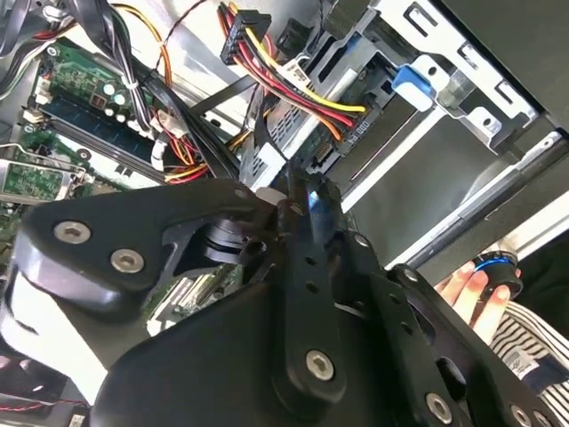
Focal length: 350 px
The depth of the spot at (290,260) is 3 in.
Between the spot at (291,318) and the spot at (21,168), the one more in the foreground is the spot at (291,318).
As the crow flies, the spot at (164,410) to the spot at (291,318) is 1 in.
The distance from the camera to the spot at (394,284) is 4 in.
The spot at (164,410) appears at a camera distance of 2 in.
